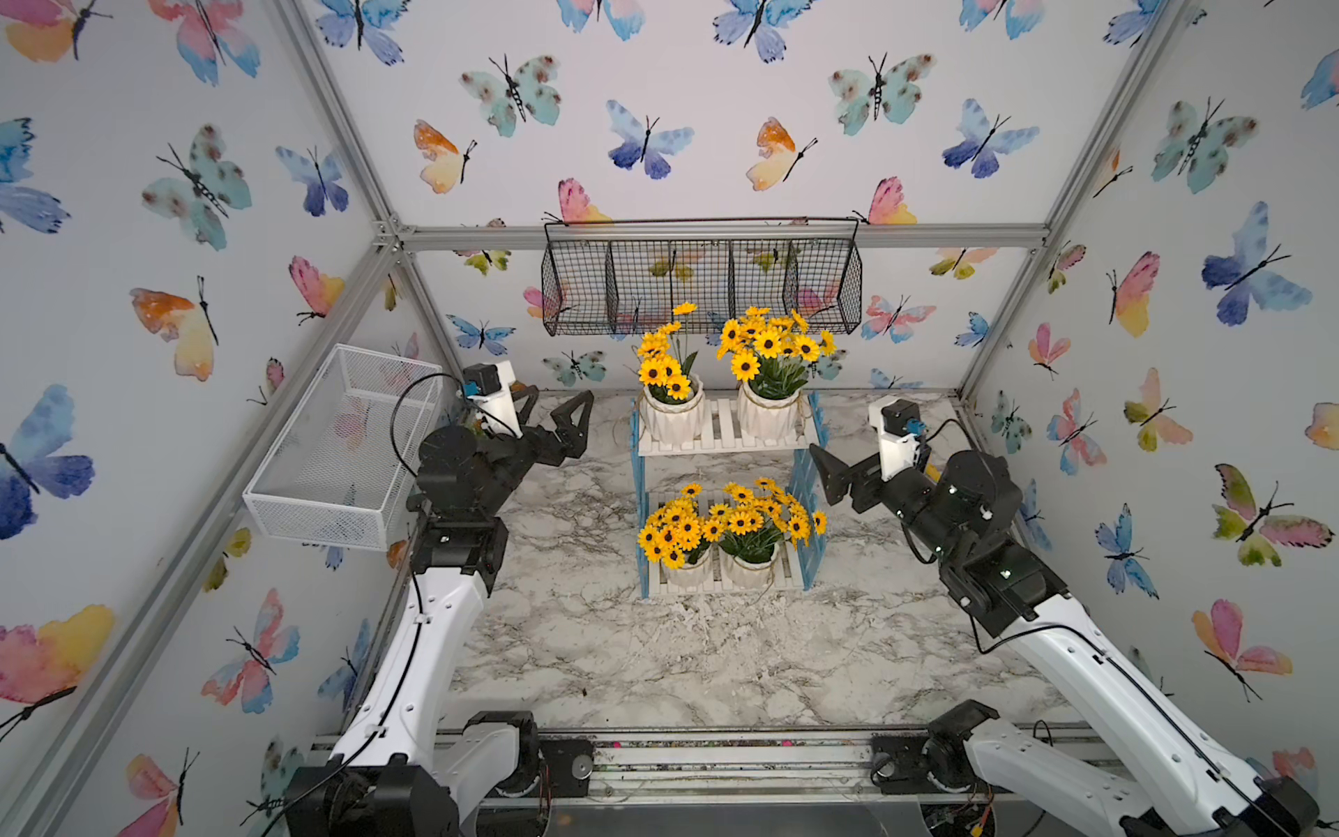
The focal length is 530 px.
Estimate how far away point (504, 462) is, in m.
0.612
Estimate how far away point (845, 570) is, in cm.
95.1
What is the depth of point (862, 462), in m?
0.608
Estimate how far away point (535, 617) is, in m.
0.898
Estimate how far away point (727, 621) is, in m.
0.894
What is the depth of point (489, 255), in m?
1.005
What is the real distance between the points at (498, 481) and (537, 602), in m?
0.392
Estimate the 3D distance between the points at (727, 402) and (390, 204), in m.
0.686
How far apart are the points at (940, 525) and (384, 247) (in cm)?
97.5
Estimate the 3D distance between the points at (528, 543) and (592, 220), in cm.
60.9
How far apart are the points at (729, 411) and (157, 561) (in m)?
0.694
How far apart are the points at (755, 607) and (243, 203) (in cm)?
94.2
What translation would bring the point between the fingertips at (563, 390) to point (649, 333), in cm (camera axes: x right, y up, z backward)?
11.6, 7.9, -0.7
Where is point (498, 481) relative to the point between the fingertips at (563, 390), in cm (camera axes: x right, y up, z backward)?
-4.9, -11.4, 10.3
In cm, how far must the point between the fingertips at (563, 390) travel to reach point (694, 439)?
20.3
